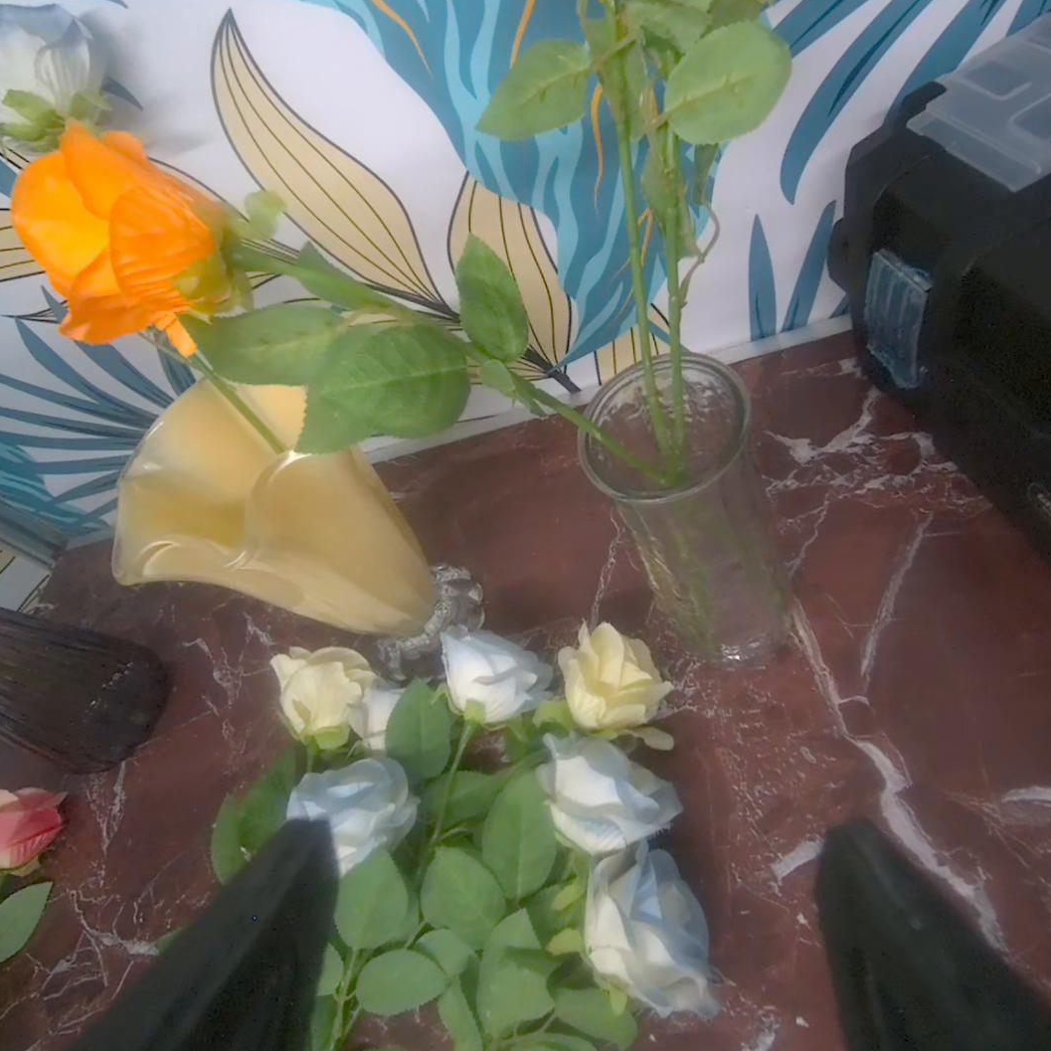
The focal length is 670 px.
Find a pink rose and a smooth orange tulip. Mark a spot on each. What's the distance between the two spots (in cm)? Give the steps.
Pink rose: pixel (13, 828), depth: about 51.6 cm
Smooth orange tulip: pixel (118, 227), depth: about 20.5 cm
Offset in the image plane: about 43.8 cm
Depth offset = 51.6 - 20.5 = 31.1 cm
Total distance = sqrt(offset in the image plane^2 + depth offset^2) = sqrt(43.8^2 + 31.1^2) = 53.7 cm
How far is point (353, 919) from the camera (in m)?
0.382
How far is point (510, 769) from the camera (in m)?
0.433
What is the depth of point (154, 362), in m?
0.606
